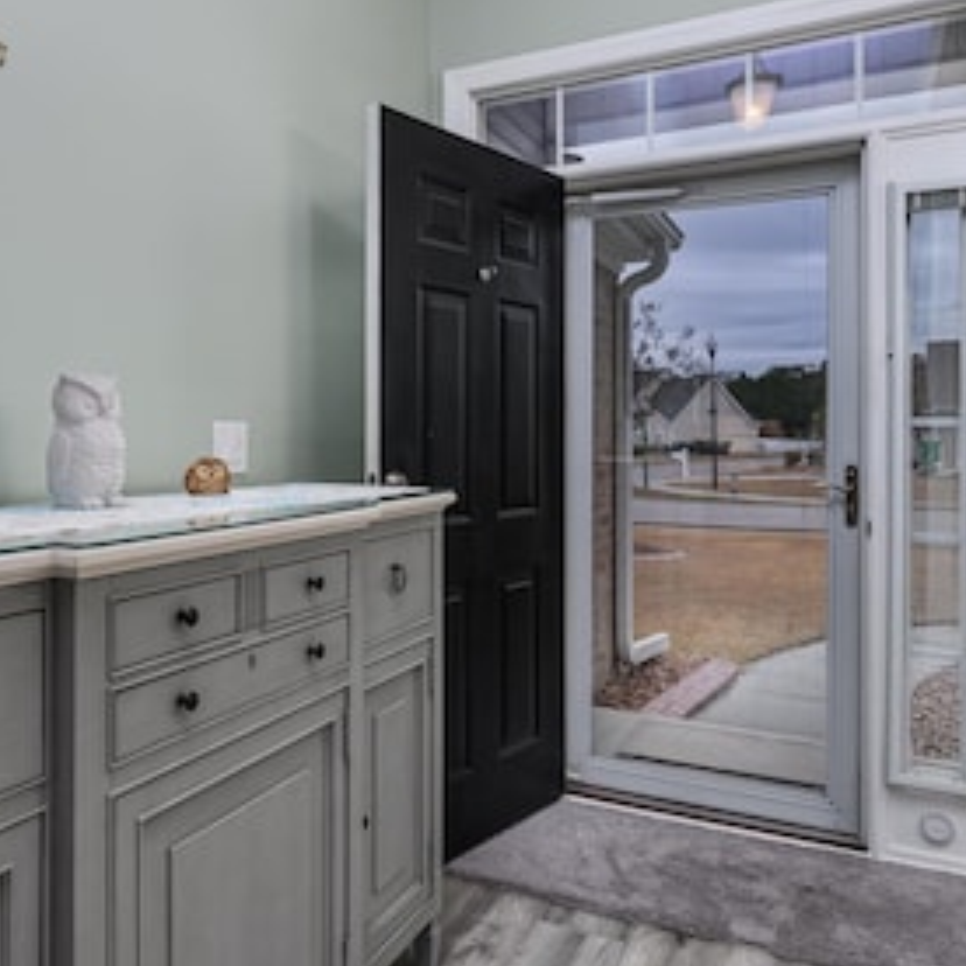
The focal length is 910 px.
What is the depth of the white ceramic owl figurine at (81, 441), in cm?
154.0
